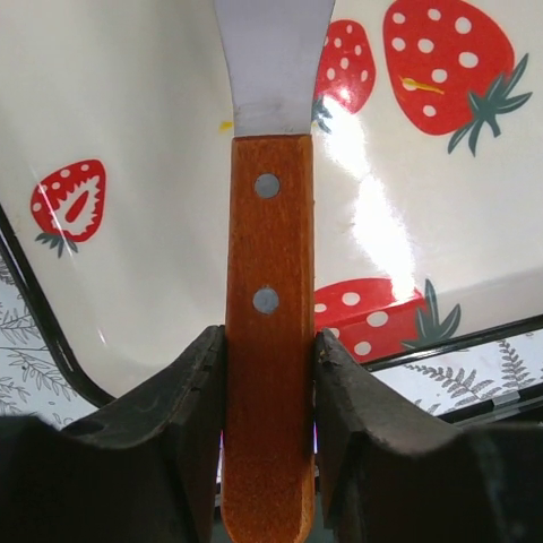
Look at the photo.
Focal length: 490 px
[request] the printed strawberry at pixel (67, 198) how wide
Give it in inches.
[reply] 1.2 in
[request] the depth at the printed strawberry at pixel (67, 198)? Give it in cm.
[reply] 20.8 cm
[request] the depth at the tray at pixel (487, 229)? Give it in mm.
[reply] 209 mm
